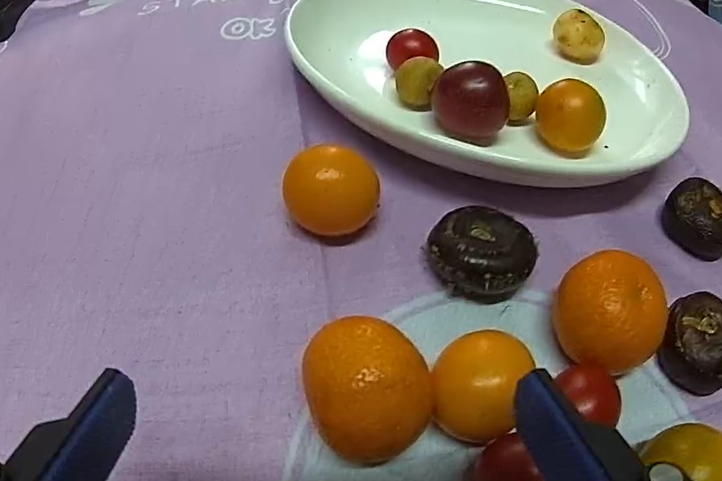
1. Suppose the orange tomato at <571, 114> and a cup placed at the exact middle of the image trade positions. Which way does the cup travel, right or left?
right
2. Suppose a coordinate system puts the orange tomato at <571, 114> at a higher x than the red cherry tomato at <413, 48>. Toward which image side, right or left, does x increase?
right
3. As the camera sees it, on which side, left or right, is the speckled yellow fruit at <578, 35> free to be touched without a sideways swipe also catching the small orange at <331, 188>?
right
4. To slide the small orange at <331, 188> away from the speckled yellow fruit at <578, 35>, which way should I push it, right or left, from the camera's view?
left
